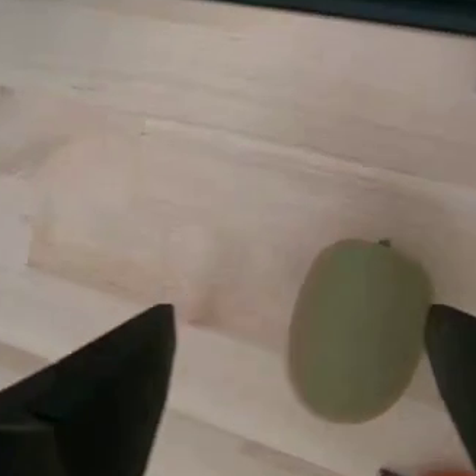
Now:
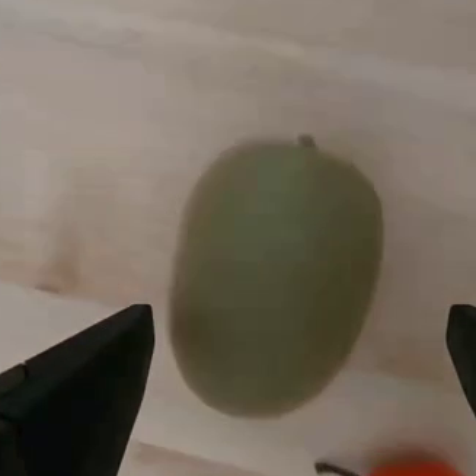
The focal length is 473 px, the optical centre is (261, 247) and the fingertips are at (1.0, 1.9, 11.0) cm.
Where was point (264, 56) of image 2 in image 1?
[364, 177]
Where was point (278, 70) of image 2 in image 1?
[373, 188]
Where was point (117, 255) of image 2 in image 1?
[248, 303]
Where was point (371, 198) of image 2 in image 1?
[425, 283]
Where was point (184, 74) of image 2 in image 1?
[308, 185]
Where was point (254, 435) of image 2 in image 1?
[335, 440]
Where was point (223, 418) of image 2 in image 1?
[313, 426]
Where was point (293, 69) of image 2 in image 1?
[383, 188]
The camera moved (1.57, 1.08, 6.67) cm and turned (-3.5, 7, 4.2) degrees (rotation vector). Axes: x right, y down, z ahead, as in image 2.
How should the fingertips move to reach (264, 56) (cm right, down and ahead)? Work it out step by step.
In image 1: (364, 177)
Lens distortion: small
Corrected for the turn = (364, 177) rotated by (3.5, -7, -4.2) degrees = (299, 143)
Disparity in y = 143 - 56 = 87 px
Pixels from centre = 143 - 247 = -104 px
Depth = (focal length × move down - pixels from centre × move ahead) / disparity = (473 × 1.08 - (-104) × 6.67) / 87 = (510.84 - (-693.68)) / 87 = 1204.52 / 87 = 13.8 cm
Right of the camera = (x - centre x) × depth / focal length = (264 - 261) × 13.8 / 473 = 0.1 cm
Down from the camera = (y - centre y) × depth / focal length = (56 - 247) × 13.8 / 473 = -5.6 cm
From the fingertips = (right, down, depth) - fingertips = (0.1, -5.6, 13.8) - (1.0, 1.9, 11.0) = (-0.9, -7.5, 2.8) cm
Between the fingers? no
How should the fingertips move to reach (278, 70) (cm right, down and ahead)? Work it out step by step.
In image 1: (373, 188)
Lens distortion: small
Corrected for the turn = (373, 188) rotated by (3.5, -7, -4.2) degrees = (309, 154)
Disparity in y = 154 - 70 = 84 px
Pixels from centre = 154 - 247 = -93 px
Depth = (focal length × move down - pixels from centre × move ahead) / disparity = (473 × 1.08 - (-93) × 6.67) / 84 = (510.84 - (-620.31)) / 84 = 1131.15 / 84 = 13.5 cm
Right of the camera = (x - centre x) × depth / focal length = (278 - 261) × 13.5 / 473 = 0.5 cm
Down from the camera = (y - centre y) × depth / focal length = (70 - 247) × 13.5 / 473 = -5.1 cm
From the fingertips = (right, down, depth) - fingertips = (0.5, -5.1, 13.5) - (1.0, 1.9, 11.0) = (-0.5, -7.0, 2.5) cm
Between the fingers? no
